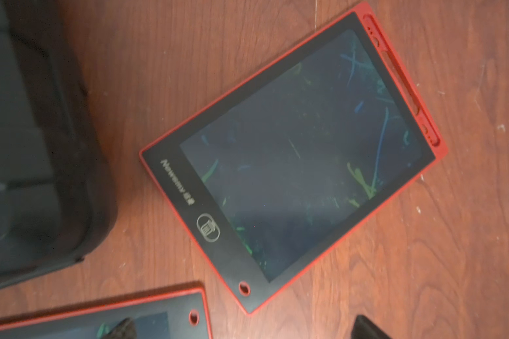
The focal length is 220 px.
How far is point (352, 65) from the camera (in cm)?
18.4
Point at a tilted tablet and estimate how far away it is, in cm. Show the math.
Location: (293, 159)
Edge pixels: (190, 236), (414, 86)
Apparent size = √((414 - 190)² + (236 - 86)²) = 270 px
Physical size ≈ 22.3 cm
Distance from the camera = focal length × physical size / apparent size = 220 × 22.3 / 270 = 18.2 cm
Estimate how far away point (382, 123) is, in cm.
18.7
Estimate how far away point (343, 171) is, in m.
0.182
